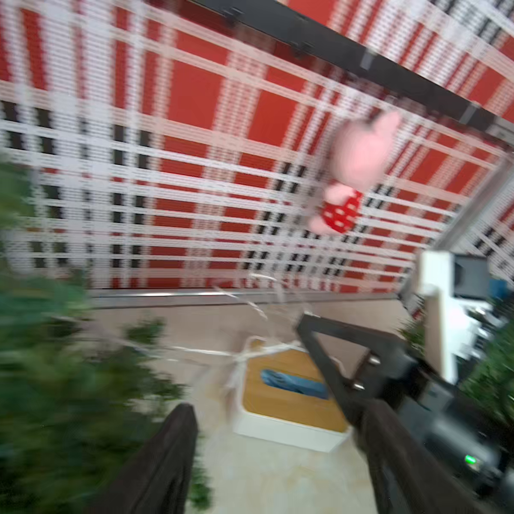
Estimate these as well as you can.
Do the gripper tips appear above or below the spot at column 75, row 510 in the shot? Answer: above
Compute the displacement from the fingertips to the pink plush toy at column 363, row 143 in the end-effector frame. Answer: right: 12.0 centimetres / up: 3.5 centimetres / forward: 36.3 centimetres
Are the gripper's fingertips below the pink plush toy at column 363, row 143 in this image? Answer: yes
